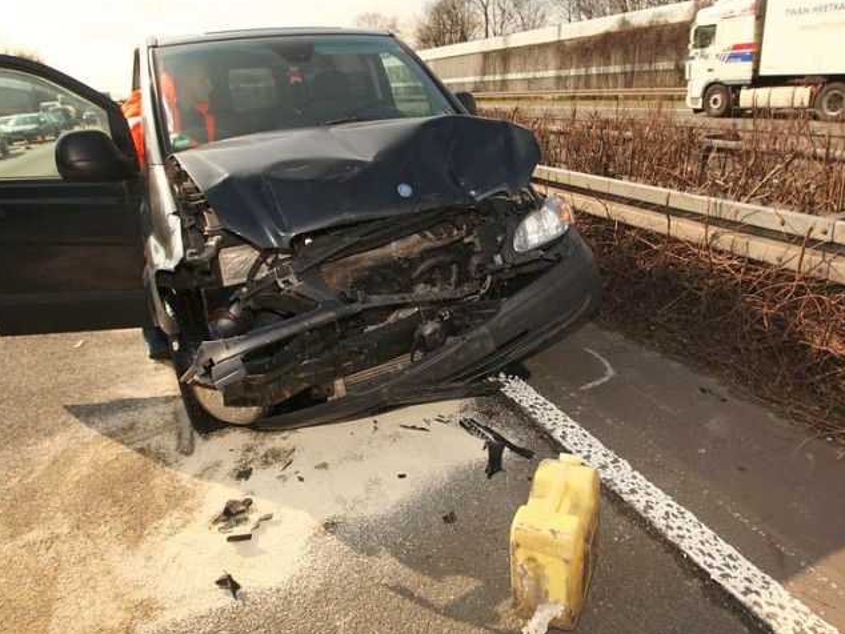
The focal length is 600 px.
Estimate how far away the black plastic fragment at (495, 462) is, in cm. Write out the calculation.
Endpoints: (490, 441), (490, 478)
Physical size ≈ 17.9 cm
Apparent size = 478 − 441 = 37 px
Distance from the camera = focal length × physical size ÷ apparent size = 600 × 17.9 ÷ 37 = 290.3 cm
